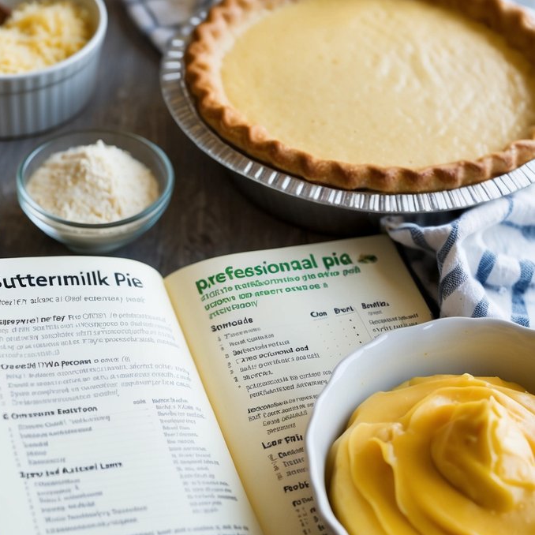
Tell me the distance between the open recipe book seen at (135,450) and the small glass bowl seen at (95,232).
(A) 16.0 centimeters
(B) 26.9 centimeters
(A)
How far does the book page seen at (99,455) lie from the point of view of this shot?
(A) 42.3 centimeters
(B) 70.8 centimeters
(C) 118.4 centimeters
(B)
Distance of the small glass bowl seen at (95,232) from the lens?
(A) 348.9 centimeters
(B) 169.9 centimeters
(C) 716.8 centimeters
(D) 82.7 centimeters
(D)
